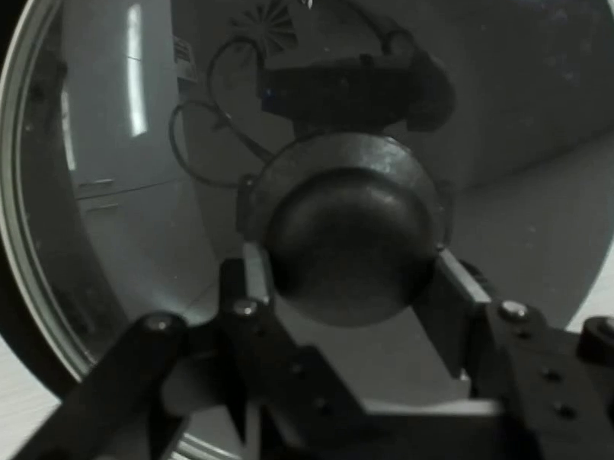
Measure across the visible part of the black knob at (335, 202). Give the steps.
Actual span ≈ 5.5 cm
Edges: (299, 142), (399, 310)
Span in pixels = √((399 - 299)² + (310 - 142)²) = 196 px
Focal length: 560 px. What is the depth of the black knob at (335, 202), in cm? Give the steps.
Distance from the camera = focal length × actual span / span in pixels = 560 × 5.5 / 196 = 15.7 cm
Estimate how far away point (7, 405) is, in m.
0.337
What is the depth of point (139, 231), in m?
0.215
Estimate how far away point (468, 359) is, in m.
0.134
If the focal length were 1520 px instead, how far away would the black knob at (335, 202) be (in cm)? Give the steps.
Distance from the camera = focal length × actual span / span in pixels = 1520 × 5.5 / 196 = 42.7 cm
